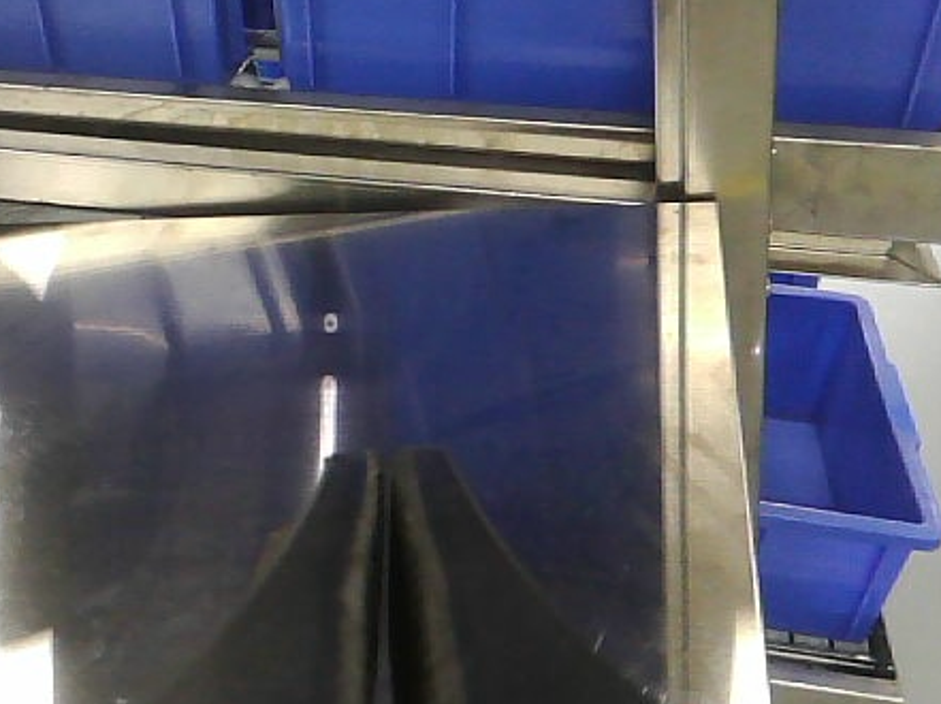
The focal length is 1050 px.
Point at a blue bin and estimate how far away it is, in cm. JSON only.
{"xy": [856, 459], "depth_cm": 112.3}
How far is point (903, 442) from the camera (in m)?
1.02
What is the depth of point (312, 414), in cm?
52.3
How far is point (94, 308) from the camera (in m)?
0.64
